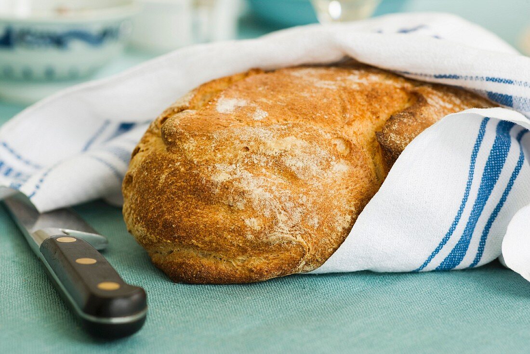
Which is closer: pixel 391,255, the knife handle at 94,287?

The knife handle at 94,287.

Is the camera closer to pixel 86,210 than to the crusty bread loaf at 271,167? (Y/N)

N.

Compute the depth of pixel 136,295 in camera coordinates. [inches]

Around 19.5 inches.

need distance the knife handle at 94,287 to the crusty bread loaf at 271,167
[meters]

Around 0.141 meters.

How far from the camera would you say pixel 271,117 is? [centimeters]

Around 59.6 centimeters.

